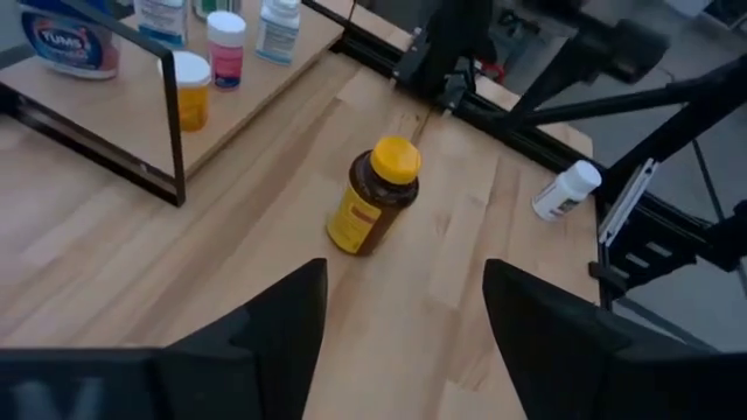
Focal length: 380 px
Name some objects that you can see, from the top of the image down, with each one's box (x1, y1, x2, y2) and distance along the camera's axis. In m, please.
- small white bottle: [256, 0, 300, 65]; 0.470 m
- brown bottle yellow cap: [370, 136, 421, 184]; 0.341 m
- small white bottle: [532, 161, 602, 222]; 0.532 m

